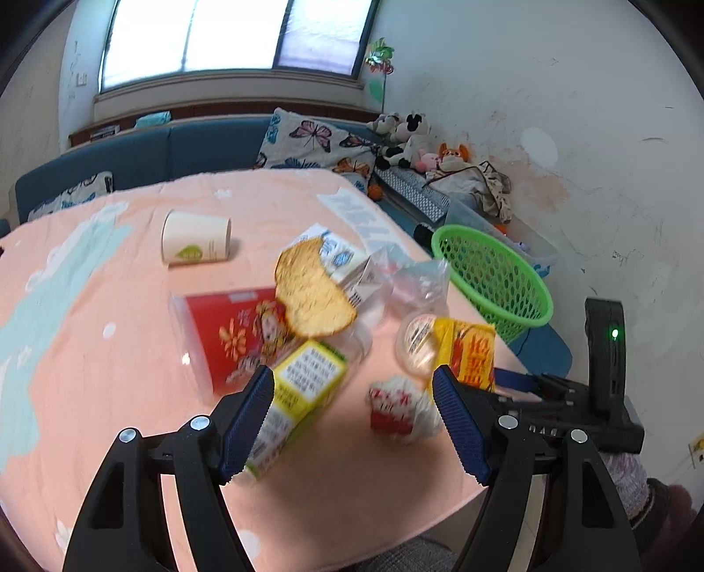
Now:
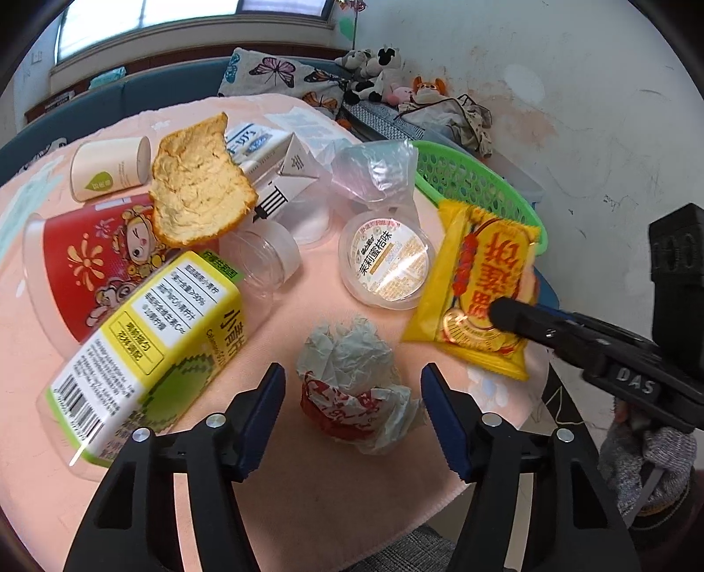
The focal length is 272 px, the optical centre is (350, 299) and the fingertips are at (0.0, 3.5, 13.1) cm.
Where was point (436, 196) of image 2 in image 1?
[462, 284]
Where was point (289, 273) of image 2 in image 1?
[365, 353]
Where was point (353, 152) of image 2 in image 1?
[408, 270]
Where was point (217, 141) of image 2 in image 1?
[315, 256]
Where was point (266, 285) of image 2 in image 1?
[353, 361]
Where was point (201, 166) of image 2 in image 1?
[305, 274]
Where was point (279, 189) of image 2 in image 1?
[357, 292]
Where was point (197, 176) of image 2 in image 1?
[303, 282]
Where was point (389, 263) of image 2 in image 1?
[428, 346]
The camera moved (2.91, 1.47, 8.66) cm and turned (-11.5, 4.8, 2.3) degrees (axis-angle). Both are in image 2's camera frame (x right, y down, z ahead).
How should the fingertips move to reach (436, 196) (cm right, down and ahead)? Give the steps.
Same point in image 1: (462, 284)
Lens distortion: too large to triangulate
Depth by eye: about 28.3 cm
Right of the camera: about 9.7 cm
Down from the camera: about -11.7 cm
Offset = (right, down, depth) - fingertips = (9.7, -11.7, 28.3) - (0.0, 3.5, 13.1) = (9.7, -15.2, 15.2) cm
Between the fingers? no
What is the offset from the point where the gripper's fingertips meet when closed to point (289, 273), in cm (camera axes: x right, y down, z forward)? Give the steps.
Same point in image 1: (365, 353)
Lens distortion: small
Corrected for the turn = (365, 353) rotated by (11.5, -4.8, -2.3) degrees = (343, 297)
Disparity in x = 343 - 289 = 54 px
Pixels from centre = 343 - 350 = -7 px
Depth = (focal length * move right - pixels from centre * move ahead) / disparity = (272 * 2.91 - (-7) * 8.66) / 54 = (791.52 - (-60.62)) / 54 = 852.14 / 54 = 15.8 cm
Right of the camera: about -3.7 cm
Down from the camera: about -1.5 cm
Offset = (right, down, depth) - fingertips = (-3.7, -1.5, 15.8) - (0.0, 3.5, 13.1) = (-3.7, -5.0, 2.7) cm
Between the fingers? no
